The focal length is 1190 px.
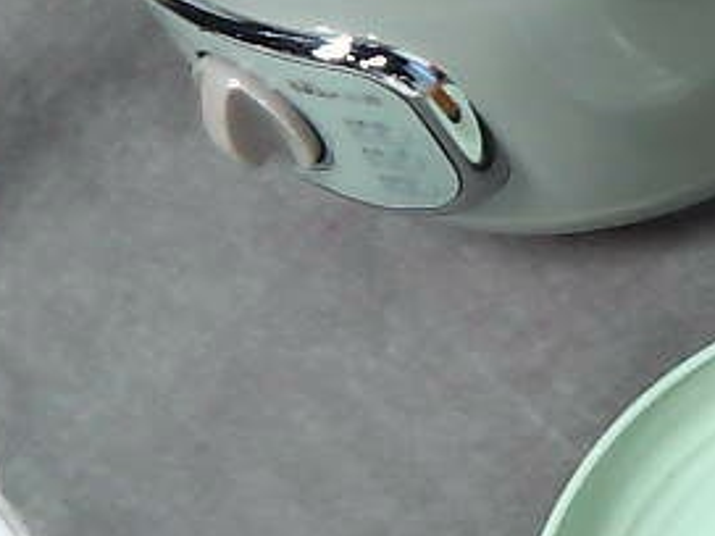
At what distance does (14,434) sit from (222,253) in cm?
9.5

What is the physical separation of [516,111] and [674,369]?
96mm

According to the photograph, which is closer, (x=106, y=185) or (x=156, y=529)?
(x=156, y=529)

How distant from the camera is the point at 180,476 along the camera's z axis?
38.7 centimetres

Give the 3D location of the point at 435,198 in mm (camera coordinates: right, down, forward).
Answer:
(20, -18, 311)

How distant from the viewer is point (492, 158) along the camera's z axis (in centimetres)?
29.7

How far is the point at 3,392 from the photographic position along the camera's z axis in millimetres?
434

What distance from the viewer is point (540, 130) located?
11.32 inches

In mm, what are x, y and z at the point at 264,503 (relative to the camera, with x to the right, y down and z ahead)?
(-29, 73, 369)

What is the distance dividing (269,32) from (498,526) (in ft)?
0.489

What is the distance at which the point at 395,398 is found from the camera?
36.5cm

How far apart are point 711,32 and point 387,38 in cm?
7.3

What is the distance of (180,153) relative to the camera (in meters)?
0.447

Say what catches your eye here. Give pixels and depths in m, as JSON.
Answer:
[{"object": "steamer", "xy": [679, 35], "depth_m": 0.265}]

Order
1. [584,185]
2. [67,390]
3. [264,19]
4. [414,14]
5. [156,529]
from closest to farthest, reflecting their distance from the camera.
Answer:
[414,14] < [264,19] < [584,185] < [156,529] < [67,390]

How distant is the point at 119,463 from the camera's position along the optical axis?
1.310 ft

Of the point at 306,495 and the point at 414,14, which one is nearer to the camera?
the point at 414,14

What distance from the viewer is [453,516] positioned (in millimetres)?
340
